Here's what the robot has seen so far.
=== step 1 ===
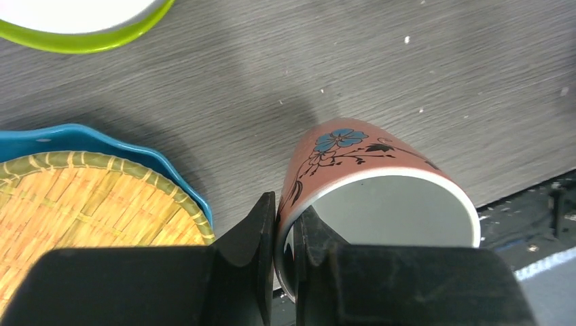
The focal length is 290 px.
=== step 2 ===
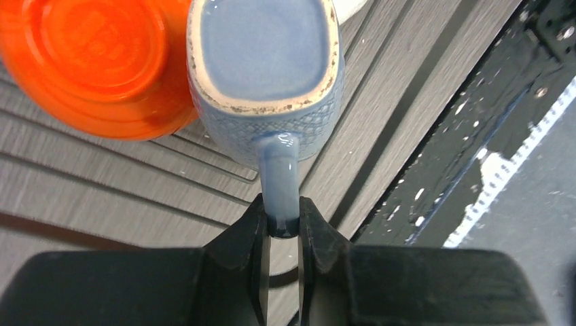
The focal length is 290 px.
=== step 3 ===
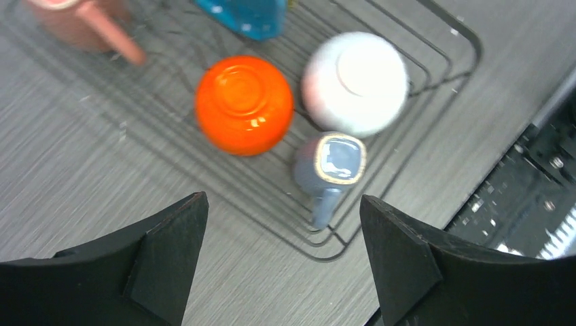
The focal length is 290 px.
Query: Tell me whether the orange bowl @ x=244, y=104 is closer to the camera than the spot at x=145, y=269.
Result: no
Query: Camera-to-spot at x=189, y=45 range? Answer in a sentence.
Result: I'd estimate 36.5cm.
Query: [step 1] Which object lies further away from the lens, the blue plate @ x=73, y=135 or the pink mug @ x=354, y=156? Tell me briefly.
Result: Looks like the blue plate.
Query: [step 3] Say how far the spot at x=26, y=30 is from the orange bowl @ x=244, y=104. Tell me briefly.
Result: Around 30.7cm.
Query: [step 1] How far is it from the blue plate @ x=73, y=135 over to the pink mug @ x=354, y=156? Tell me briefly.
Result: Around 17.5cm.
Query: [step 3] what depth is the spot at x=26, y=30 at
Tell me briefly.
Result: About 35.7cm.
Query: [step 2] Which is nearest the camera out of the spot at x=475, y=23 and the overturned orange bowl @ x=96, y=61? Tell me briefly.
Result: Should be the overturned orange bowl @ x=96, y=61.
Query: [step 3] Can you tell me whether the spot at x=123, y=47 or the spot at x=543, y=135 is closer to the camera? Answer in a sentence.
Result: It looks like the spot at x=123, y=47 is nearer.
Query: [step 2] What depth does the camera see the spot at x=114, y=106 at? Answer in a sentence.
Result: The camera is 13.4cm from the spot at x=114, y=106.
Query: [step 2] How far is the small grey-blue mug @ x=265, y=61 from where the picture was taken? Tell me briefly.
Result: Roughly 8.1cm from the viewpoint.
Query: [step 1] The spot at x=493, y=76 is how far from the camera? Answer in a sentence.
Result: The camera is 26.4cm from the spot at x=493, y=76.
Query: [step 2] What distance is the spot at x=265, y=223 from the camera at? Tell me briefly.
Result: Close to 10.4cm.
